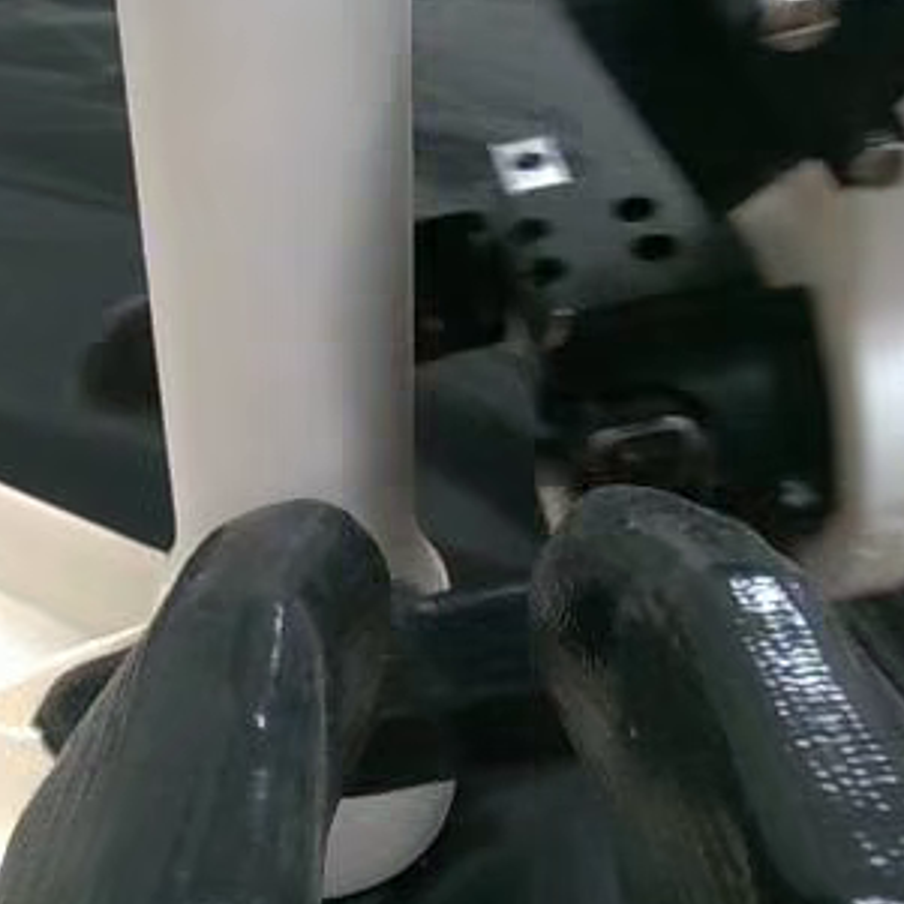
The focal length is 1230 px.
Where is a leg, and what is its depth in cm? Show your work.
Location: (268, 124)
Opposite edges: (140, 182), (410, 170)
Size in the image = sqrt((410 - 140)^2 + (182 - 170)^2) = 270 px
Physical size ≈ 3.3 cm
Distance = focal length * physical size / size in the image = 1230 * 3.3 / 270 = 15.0 cm
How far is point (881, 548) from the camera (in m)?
0.15
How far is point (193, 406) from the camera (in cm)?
15.7
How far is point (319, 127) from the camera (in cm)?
13.9
